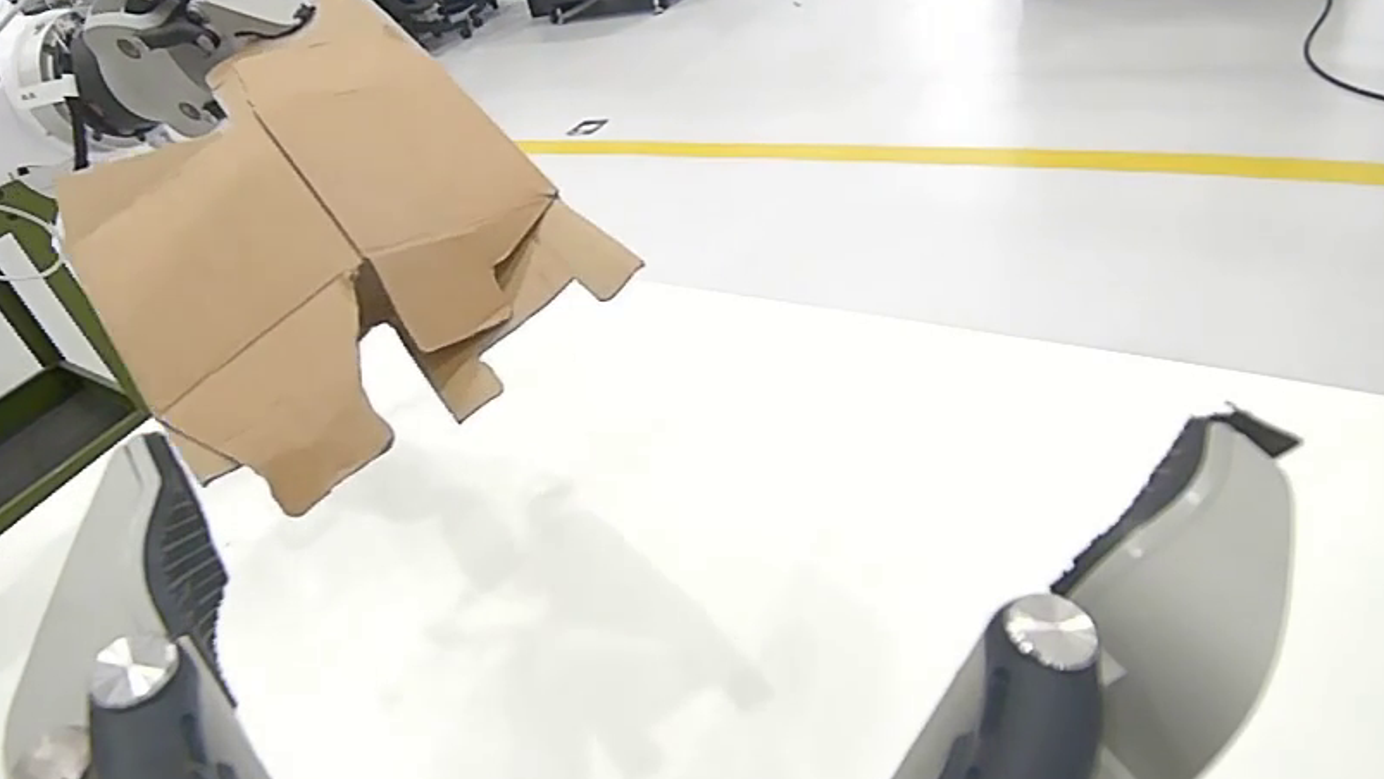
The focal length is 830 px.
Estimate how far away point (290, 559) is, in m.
0.54
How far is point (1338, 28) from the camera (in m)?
1.99
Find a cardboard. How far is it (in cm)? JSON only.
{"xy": [355, 193], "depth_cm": 29.6}
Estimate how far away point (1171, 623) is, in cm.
7.3
